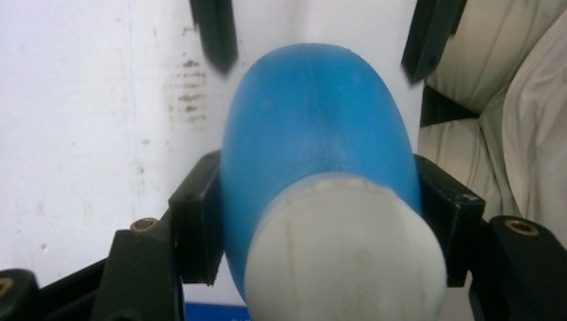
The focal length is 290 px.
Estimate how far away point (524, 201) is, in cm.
38.8
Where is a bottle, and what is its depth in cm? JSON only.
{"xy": [333, 250], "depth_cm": 5.3}
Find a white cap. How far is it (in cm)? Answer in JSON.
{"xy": [345, 264], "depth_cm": 5.2}
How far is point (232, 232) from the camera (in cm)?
8.0
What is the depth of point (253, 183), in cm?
7.5
